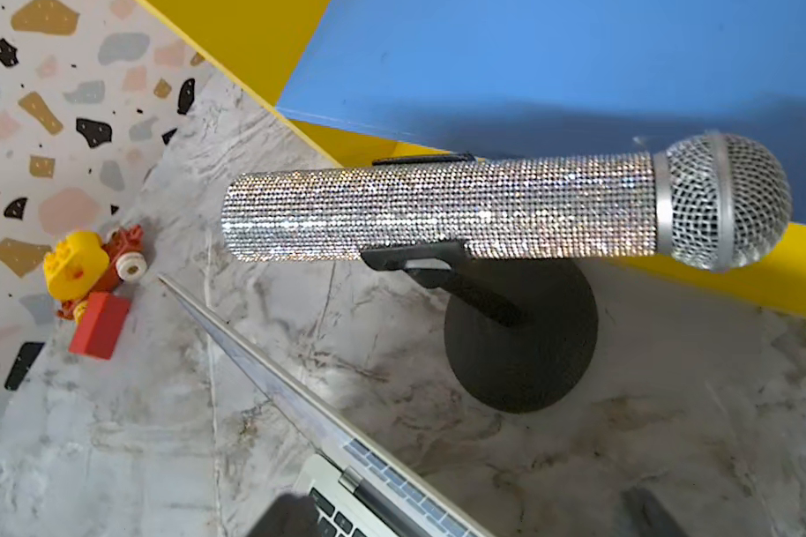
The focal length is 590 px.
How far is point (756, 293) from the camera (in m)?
0.363
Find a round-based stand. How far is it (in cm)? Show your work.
Location: (521, 364)
Endpoints: (444, 338), (596, 335)
Size in the image = sqrt((596 - 444)**2 + (338 - 335)**2) = 152 px
True size ~ 10.8 cm
Depth = focal length * true size / size in the image = 590 * 10.8 / 152 = 41.9 cm
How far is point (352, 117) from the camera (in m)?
0.383
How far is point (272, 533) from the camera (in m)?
0.084
